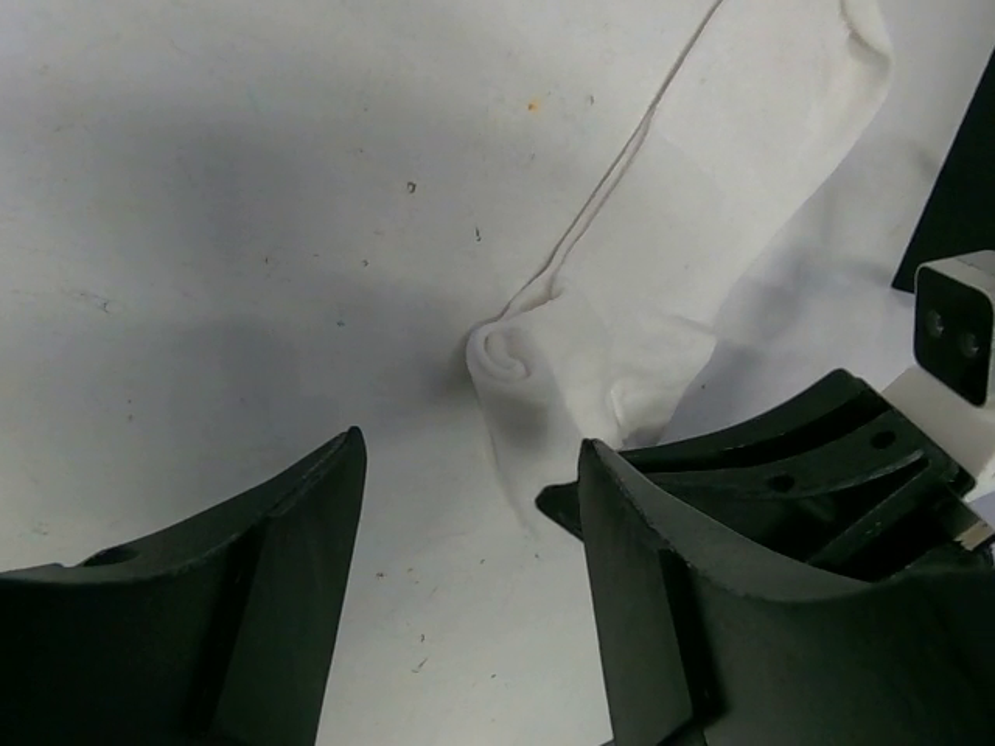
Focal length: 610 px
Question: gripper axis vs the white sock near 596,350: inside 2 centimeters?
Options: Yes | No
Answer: No

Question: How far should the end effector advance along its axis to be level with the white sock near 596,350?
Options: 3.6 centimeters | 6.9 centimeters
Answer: 6.9 centimeters

